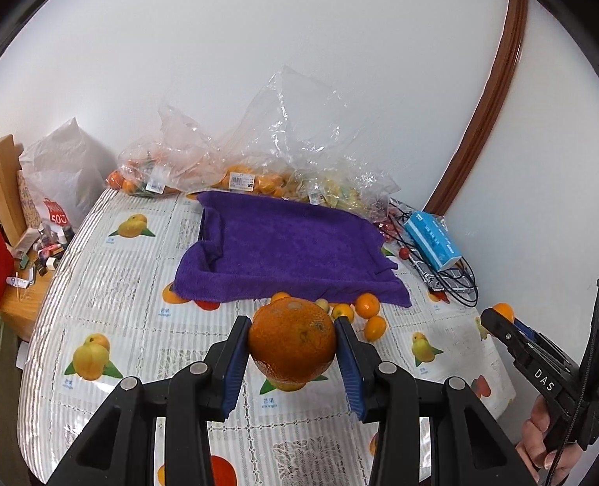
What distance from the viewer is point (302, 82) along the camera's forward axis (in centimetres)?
36.0

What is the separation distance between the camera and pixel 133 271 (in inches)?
11.27

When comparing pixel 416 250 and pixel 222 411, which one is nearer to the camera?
pixel 222 411

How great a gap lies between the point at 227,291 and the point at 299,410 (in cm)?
17.4

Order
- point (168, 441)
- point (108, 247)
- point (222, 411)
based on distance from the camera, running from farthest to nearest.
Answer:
point (108, 247) > point (222, 411) > point (168, 441)

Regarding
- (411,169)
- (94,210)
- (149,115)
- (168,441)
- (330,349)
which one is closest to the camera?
(168,441)

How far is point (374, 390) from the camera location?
0.065 meters

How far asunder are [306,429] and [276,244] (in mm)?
296

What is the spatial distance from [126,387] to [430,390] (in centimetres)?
10.2

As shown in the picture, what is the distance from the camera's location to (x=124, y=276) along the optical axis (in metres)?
0.274

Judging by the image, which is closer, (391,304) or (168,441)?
(168,441)

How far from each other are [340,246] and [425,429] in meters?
0.362

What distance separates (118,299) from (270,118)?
340mm

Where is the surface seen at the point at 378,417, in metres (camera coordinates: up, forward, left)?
(-0.054, 0.058, -0.026)

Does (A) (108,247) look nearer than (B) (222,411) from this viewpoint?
No

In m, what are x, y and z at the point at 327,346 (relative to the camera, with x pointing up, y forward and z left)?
(-0.044, 0.096, -0.012)

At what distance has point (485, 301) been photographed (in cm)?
53.5

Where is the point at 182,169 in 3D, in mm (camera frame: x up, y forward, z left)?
(137, 387, 209)

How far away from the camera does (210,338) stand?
26.1cm

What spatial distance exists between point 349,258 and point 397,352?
196 mm

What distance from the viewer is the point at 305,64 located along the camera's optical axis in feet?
1.437

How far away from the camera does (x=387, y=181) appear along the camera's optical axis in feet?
1.333

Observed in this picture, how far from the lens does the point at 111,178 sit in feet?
1.243
